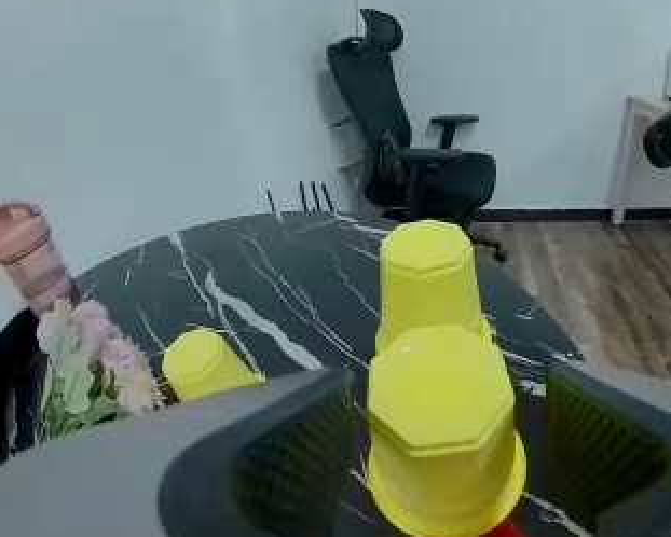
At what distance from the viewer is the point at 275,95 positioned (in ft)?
3.296

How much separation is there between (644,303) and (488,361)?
4.762ft

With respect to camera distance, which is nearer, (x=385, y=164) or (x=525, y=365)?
(x=525, y=365)

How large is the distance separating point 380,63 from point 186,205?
3.331 feet

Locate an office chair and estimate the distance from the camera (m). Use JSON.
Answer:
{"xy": [411, 152], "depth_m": 1.044}

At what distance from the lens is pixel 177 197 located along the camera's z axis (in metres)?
0.811

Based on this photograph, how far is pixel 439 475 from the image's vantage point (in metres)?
0.089

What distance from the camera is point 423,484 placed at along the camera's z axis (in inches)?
3.72

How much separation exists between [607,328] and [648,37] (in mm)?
1405

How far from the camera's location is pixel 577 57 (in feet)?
3.290

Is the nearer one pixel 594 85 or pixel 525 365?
pixel 525 365

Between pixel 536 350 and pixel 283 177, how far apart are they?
1.030 m

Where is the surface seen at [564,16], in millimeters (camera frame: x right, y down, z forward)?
(946, -1129, 920)

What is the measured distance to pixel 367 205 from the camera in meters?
1.666

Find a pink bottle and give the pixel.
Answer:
[11,242]

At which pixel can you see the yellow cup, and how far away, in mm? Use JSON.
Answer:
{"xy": [443, 421], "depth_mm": 87}

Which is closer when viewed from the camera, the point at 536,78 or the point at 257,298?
the point at 257,298

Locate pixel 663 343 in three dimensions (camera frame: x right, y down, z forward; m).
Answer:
(1.126, 0.343, 0.788)

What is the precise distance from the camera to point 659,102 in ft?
2.789

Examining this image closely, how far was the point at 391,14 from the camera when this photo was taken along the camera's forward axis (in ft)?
3.948
